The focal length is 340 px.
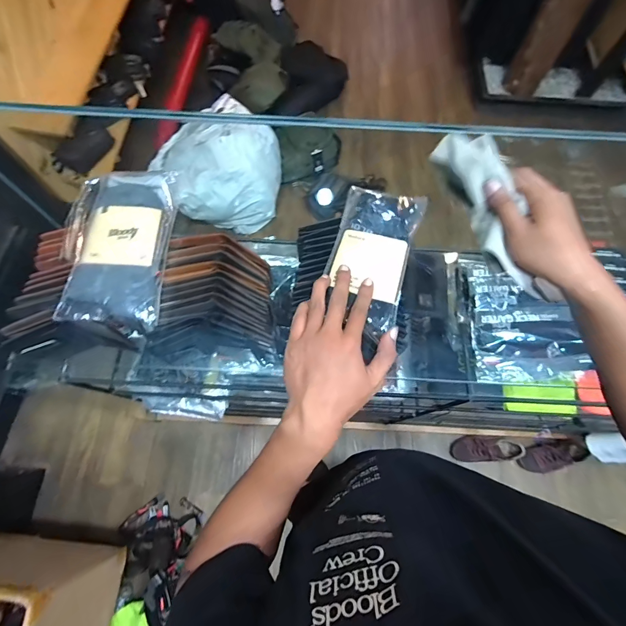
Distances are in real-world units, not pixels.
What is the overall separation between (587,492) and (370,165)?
1.858m

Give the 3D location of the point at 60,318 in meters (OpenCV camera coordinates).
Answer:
(-0.284, 0.006, 0.377)

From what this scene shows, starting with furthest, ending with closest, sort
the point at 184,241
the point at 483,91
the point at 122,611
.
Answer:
the point at 483,91 → the point at 122,611 → the point at 184,241

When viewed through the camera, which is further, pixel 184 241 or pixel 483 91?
pixel 483 91

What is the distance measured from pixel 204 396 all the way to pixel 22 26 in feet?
5.031

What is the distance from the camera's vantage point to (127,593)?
119.6 centimetres

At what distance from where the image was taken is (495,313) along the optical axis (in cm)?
68.2

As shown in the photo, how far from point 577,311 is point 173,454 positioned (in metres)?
1.489

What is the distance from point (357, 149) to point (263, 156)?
616mm

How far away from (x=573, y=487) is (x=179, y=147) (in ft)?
7.460

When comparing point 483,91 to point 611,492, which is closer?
point 611,492

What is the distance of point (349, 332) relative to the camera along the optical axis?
1.171ft

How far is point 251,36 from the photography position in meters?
1.860

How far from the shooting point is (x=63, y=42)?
55.87 inches

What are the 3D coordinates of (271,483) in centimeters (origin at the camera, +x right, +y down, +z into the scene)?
(-4.4, 18.3, 36.2)

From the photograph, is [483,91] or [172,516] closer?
[172,516]

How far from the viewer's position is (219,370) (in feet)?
3.083

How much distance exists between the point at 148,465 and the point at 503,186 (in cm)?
155.6

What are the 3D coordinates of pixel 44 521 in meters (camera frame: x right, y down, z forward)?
(-1.050, 0.814, 1.314)

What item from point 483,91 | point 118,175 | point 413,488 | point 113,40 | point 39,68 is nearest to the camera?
point 413,488

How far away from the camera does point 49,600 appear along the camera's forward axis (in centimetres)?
63.4

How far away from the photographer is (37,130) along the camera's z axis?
1.204 metres

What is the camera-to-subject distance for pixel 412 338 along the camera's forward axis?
3.232 feet
